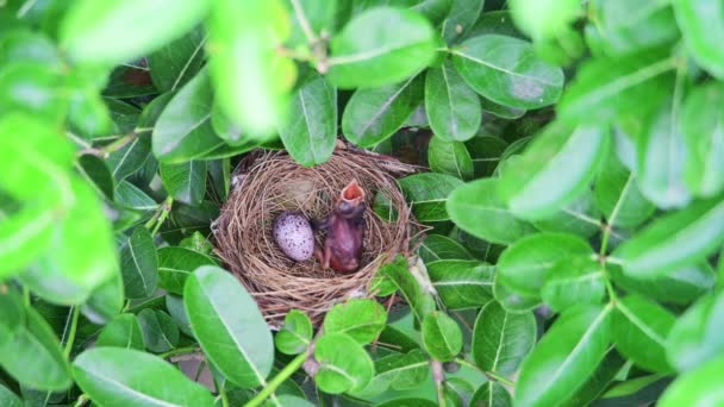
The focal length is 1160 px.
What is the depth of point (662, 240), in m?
0.333
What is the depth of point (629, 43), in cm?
32.6
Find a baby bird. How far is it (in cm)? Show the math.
Location: (344, 231)
Edges: (337, 270), (355, 180)
Size in the image = √((355 − 337)² + (270 − 180)²) = 92 px
True size ≈ 4.3 cm
Distance = focal length × true size / size in the image = 1160 × 4.3 / 92 = 54.2 cm
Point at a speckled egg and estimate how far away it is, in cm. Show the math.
Location: (294, 236)
Edges: (282, 213), (306, 258)
Size in the image = √((306 − 282)² + (258 − 213)²) = 51 px
True size ≈ 2.4 cm
Distance = focal length × true size / size in the image = 1160 × 2.4 / 51 = 54.6 cm
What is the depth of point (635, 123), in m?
0.333
